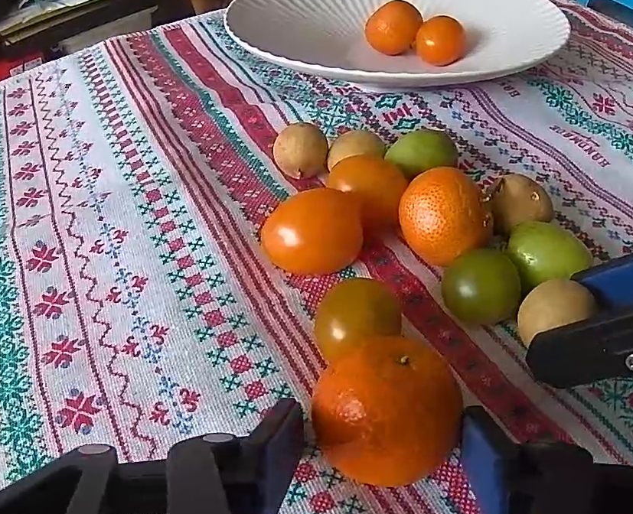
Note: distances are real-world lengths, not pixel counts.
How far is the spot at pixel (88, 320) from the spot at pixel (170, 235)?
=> 5.0 centimeters
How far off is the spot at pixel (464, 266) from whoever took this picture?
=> 19.2 centimeters
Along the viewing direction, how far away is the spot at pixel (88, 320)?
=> 20.5 centimeters
